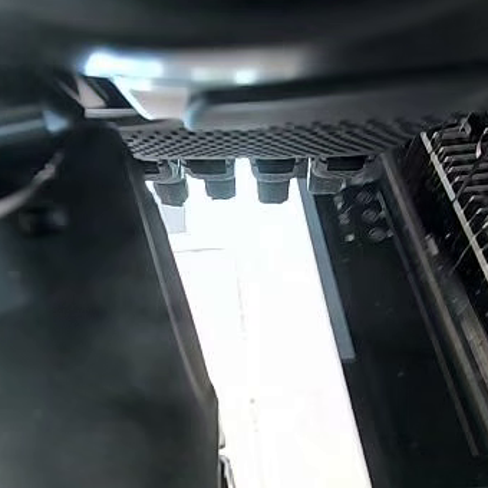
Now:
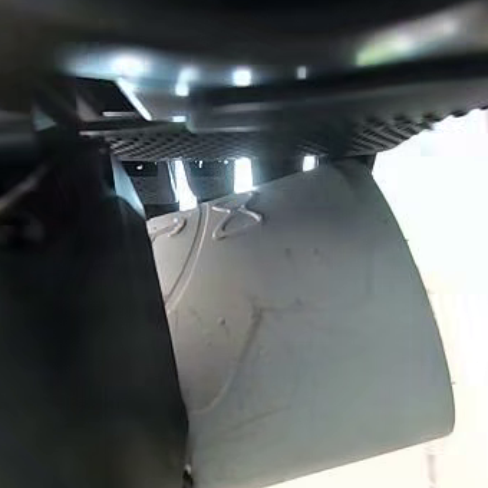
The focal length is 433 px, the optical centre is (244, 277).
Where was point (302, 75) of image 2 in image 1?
on the gripper
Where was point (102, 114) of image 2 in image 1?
on the gripper
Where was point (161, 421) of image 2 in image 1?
on the gripper
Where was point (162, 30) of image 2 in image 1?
on the gripper
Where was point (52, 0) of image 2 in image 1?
on the gripper
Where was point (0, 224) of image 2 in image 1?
on the gripper
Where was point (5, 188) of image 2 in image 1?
on the gripper
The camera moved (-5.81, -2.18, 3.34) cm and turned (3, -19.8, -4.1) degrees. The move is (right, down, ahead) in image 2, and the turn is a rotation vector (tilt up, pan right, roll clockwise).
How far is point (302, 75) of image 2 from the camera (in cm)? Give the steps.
Same point in image 1: it moves with the camera, so can't triangulate
Depth by eye: about 5.0 cm
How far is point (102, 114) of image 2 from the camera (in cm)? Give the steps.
Same point in image 1: it moves with the camera, so can't triangulate
Depth by eye: about 6.5 cm
